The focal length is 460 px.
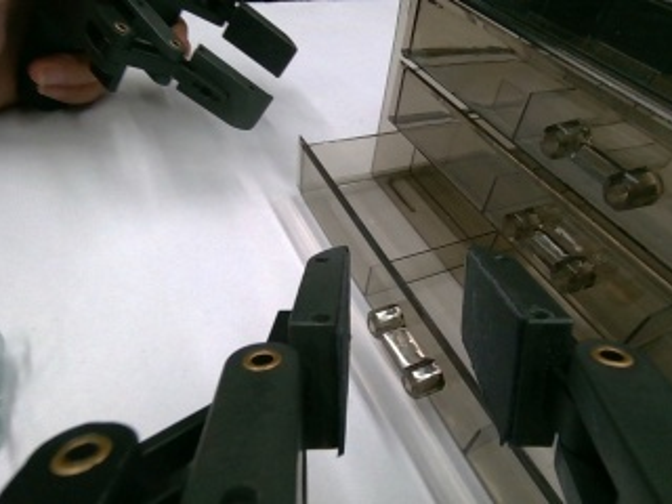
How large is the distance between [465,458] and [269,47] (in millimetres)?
242

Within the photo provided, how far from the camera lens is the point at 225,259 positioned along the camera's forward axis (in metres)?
0.202

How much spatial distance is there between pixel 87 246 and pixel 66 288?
0.92 inches

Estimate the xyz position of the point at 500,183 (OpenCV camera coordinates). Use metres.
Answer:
(0.062, -0.026, 0.167)

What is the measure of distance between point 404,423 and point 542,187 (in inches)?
3.67

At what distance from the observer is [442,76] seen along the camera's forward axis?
0.183 m

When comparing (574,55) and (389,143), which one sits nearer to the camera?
(574,55)

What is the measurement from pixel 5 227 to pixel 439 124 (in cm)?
19.1

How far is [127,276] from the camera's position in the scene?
0.626 feet

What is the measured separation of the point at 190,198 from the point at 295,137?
3.12 inches

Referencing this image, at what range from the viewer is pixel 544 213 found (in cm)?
15.0

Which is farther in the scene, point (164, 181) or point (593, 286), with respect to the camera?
point (164, 181)

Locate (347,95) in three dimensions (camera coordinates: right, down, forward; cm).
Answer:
(0.9, -11.0, 32.0)

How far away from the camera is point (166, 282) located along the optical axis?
0.190m

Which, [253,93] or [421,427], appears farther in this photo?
[253,93]

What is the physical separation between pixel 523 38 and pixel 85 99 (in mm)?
237

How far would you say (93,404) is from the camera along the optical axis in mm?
153

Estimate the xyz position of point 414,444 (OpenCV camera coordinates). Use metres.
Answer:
(0.027, 0.065, 0.151)

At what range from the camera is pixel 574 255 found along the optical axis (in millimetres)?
141

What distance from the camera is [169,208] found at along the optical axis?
0.221m

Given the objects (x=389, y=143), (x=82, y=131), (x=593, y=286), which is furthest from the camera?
(x=82, y=131)

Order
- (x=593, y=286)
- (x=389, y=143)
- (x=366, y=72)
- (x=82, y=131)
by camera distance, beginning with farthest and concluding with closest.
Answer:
(x=366, y=72), (x=82, y=131), (x=389, y=143), (x=593, y=286)

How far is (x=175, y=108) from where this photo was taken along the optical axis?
28.5 cm
